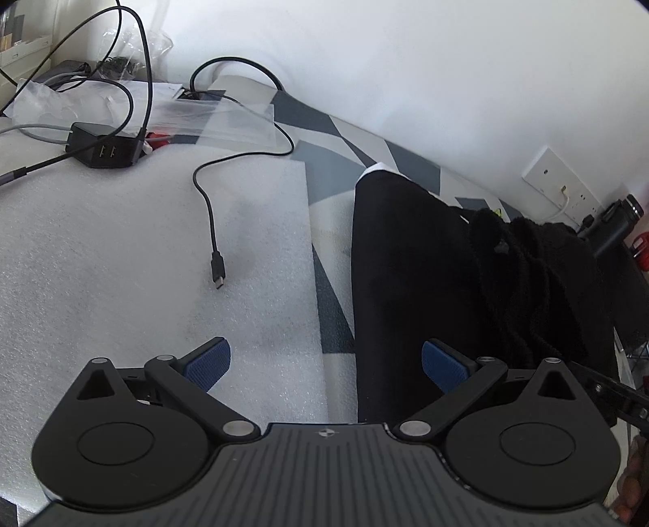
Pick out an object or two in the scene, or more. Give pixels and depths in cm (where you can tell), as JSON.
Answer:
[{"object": "geometric-patterned cloth", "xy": [325, 134], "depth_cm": 35.6}, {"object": "counter", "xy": [122, 260], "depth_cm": 15.4}, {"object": "black garment", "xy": [406, 264], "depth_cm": 20.5}, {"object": "loose charging cable", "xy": [211, 227]}, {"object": "black power adapter", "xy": [106, 148], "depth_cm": 18.7}]

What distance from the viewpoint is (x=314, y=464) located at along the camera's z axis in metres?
0.05

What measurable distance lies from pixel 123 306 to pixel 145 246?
0.05 meters

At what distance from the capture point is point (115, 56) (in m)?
0.27

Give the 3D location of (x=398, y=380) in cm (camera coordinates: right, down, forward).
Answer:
(3.9, 5.9, 15.0)

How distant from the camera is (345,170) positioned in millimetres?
311

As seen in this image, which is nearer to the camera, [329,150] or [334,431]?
[334,431]

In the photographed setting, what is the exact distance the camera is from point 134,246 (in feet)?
0.54

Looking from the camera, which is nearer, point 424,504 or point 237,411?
point 424,504

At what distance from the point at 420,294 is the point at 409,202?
0.275 feet

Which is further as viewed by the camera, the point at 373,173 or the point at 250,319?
the point at 373,173

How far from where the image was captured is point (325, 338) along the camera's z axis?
178 mm

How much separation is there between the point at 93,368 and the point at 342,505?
8.6 cm

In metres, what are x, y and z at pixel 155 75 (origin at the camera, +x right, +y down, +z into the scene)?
(-0.252, -0.290, 0.328)

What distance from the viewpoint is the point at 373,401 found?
14.2 cm

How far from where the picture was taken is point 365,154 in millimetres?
358

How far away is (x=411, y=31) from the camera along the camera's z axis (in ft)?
1.02

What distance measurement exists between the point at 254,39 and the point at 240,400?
1.395ft
